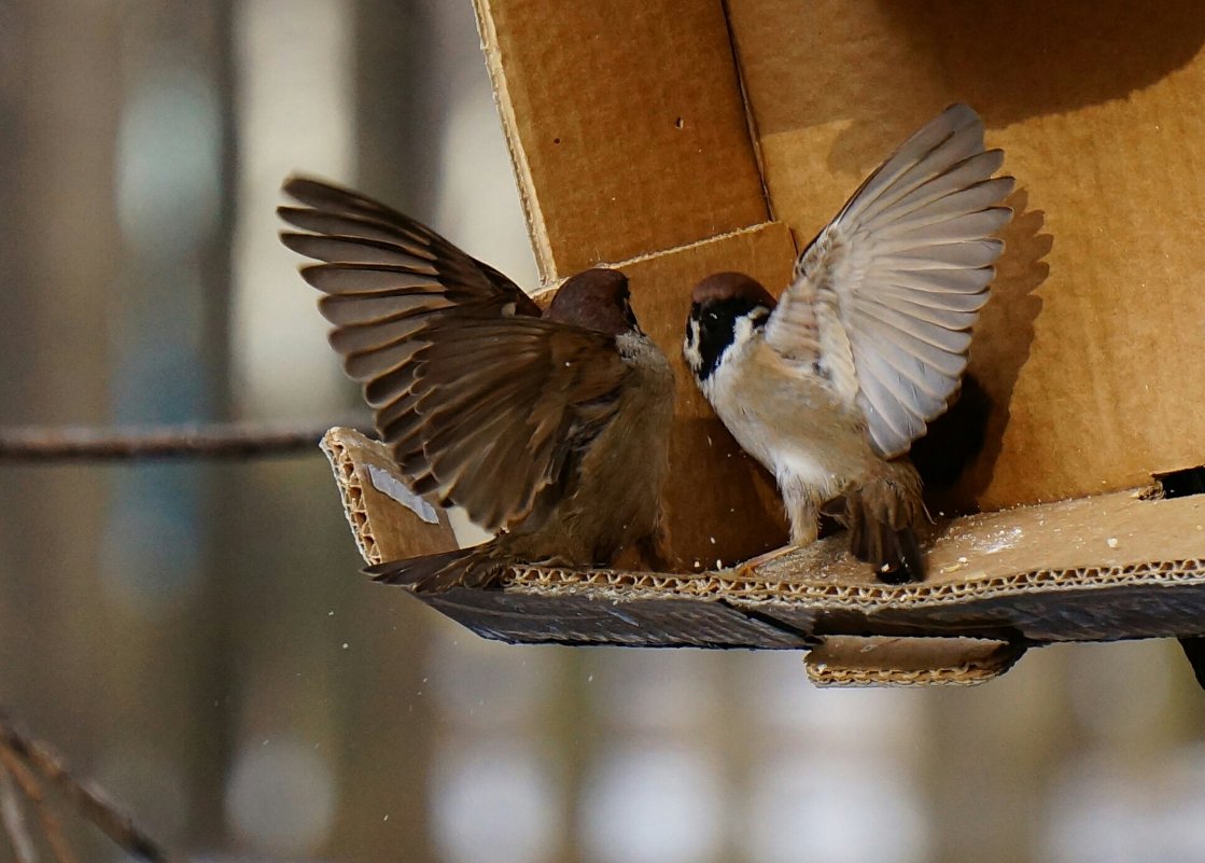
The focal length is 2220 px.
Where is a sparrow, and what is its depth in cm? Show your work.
Location: (860, 340)
Endpoints: (759, 560), (958, 105)
Size in pixels = √((958 − 759)² + (560 − 105)²) = 497 px
Actual size ≈ 12.0 cm
Depth = focal length × actual size / size in pixels = 2220 × 12.0 / 497 = 53.6 cm
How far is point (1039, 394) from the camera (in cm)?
56.8
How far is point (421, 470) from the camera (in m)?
0.496
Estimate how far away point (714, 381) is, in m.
0.575
